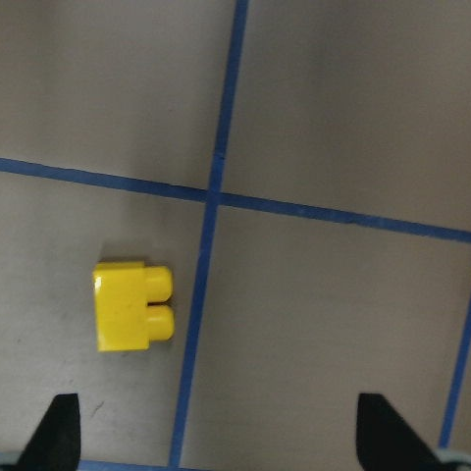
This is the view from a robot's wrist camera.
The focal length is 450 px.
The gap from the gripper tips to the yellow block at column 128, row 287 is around 0.179 meters.
